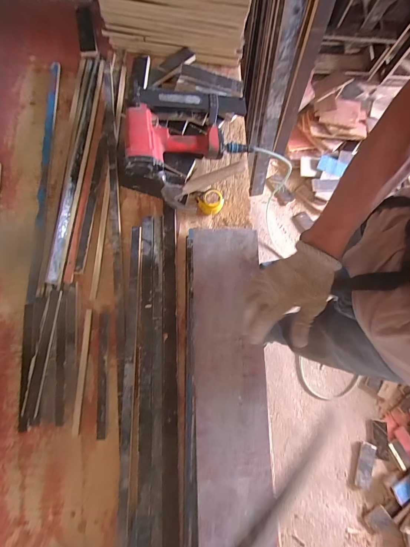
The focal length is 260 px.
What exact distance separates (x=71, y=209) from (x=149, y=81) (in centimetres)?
45.6

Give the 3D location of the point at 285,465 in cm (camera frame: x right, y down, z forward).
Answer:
(37.7, 89.5, 123.6)

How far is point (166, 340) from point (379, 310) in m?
0.451

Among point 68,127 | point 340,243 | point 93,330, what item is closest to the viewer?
point 340,243

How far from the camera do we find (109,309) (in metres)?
0.669

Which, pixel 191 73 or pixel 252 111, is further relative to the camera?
pixel 252 111

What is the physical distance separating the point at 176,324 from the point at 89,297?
9.02 inches

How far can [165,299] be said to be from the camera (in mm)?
671

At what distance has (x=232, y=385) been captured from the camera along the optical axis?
576 mm

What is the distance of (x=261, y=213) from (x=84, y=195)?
996 mm

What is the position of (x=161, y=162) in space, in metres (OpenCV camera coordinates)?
(-0.111, -0.279, 0.667)

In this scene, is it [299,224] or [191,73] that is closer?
[191,73]

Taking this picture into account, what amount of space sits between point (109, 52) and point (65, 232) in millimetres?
559

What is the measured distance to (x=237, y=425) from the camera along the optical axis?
56.3 cm

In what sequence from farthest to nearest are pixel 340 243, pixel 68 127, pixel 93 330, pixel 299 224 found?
pixel 299 224
pixel 68 127
pixel 93 330
pixel 340 243

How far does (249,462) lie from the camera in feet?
1.789

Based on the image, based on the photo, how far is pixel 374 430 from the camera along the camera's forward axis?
1.262m

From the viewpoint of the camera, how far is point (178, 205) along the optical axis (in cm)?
68.2

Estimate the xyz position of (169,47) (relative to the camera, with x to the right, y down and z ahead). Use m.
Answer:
(-0.106, -0.681, 0.799)

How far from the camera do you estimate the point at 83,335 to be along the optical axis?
651 mm

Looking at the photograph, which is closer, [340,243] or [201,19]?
[340,243]

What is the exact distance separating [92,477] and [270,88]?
1.329 m

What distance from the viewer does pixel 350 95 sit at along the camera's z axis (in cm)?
164.9
